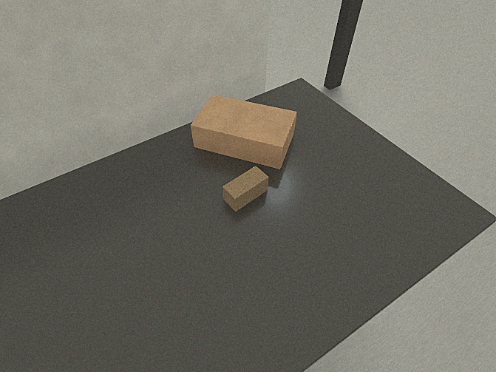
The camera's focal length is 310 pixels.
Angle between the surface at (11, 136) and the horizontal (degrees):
90
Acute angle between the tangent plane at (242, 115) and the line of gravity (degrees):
90
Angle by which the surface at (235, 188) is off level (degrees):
0
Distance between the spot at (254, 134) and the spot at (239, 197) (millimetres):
169
